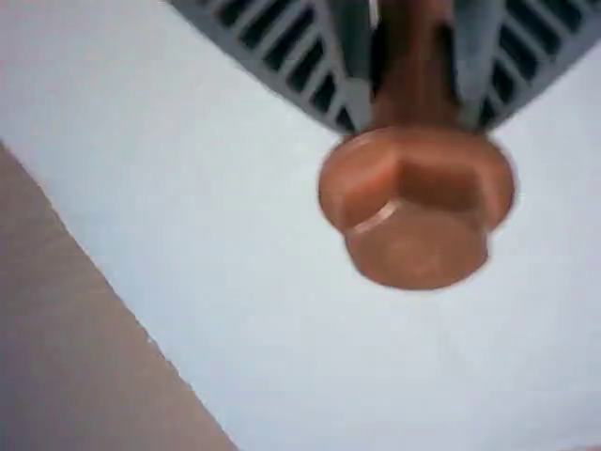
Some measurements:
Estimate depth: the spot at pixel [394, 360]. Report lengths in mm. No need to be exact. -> 250 millimetres
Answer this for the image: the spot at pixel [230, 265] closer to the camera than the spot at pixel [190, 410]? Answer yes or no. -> no
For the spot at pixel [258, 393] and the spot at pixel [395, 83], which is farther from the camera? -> the spot at pixel [258, 393]
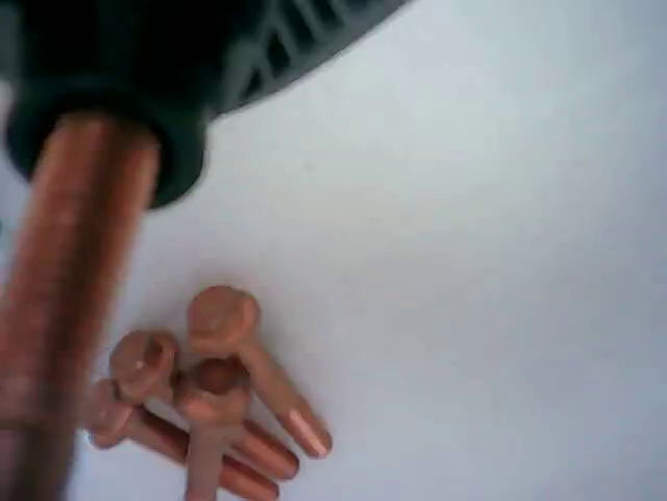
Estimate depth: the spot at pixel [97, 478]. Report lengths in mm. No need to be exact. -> 212 millimetres
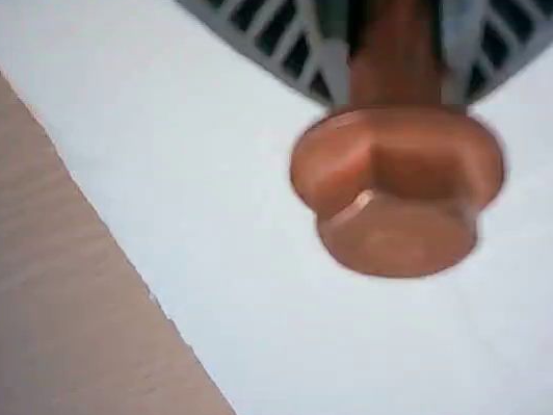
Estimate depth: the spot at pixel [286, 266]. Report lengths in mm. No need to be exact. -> 273 millimetres
